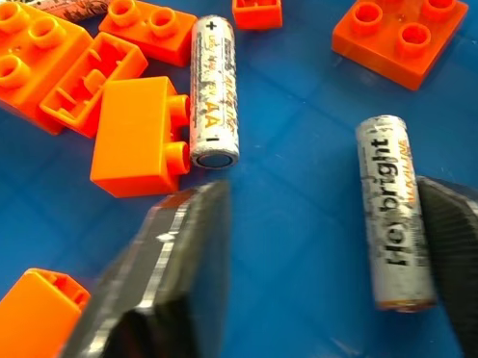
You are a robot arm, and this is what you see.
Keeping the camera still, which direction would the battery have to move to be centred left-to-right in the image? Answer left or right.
left
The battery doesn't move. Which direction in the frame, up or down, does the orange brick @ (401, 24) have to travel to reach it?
down
